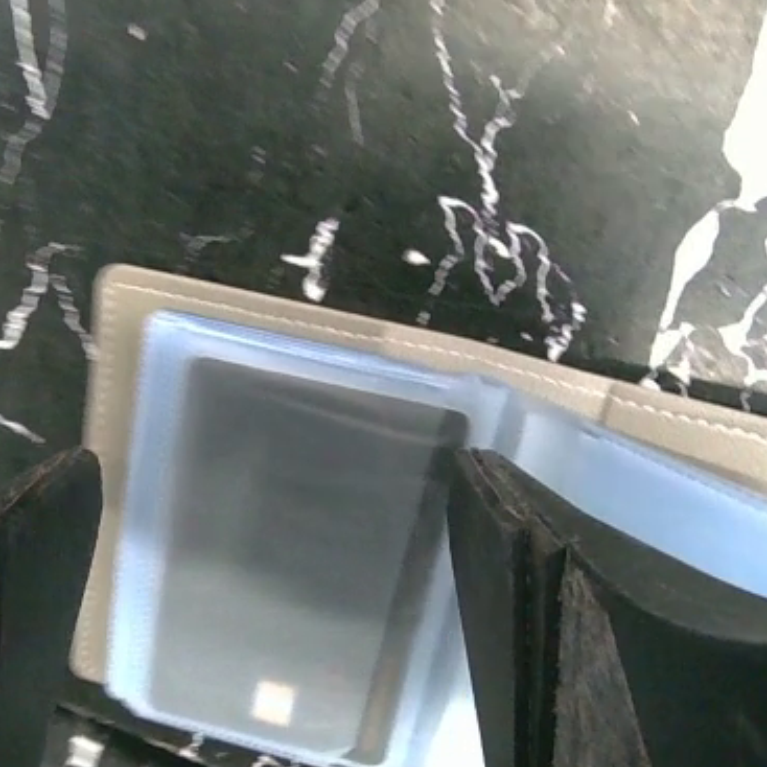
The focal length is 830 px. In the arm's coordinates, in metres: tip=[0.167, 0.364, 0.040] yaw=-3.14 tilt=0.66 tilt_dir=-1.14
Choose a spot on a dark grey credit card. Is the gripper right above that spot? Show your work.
Dark grey credit card: at (295, 542)
Going straight down, the gripper lands at: (295, 437)
Offset right in the picture: about 0.001 m
Offset up in the picture: about -0.023 m
Picture right, in the arm's axes = (cos(yaw), sin(yaw)) = (cos(-3.14), sin(-3.14)) = (-1.000, -0.002)
Picture up, in the arm's axes = (-sin(yaw), cos(yaw)) = (0.002, -1.000)
Move = offset right * picture right + offset up * picture up = 0.001 * (-1.000, -0.002) + (-0.023) * (0.002, -1.000) = (-0.001, 0.023) m
Goal = tip + move = (0.167, 0.364) + (-0.001, 0.023) = (0.166, 0.387) m
Distance to move = sqrt((-0.001)^2 + 0.023^2) = 0.023 m
Lined up (within 0.02 m)? 0.023 >= 0.02, so no
